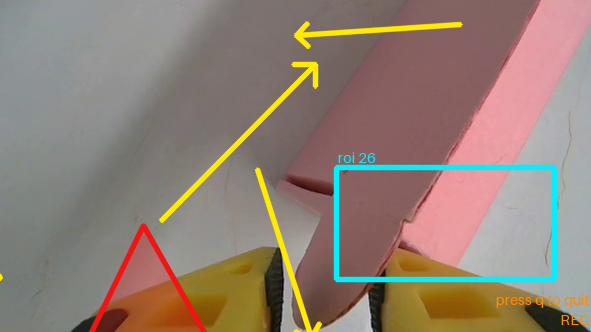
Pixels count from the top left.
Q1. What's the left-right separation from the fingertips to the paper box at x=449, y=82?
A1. 3.3 centimeters to the right

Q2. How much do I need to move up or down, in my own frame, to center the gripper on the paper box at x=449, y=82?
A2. 3.5 centimeters up

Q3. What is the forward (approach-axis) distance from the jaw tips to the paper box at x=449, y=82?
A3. Approximately 3.2 centimeters

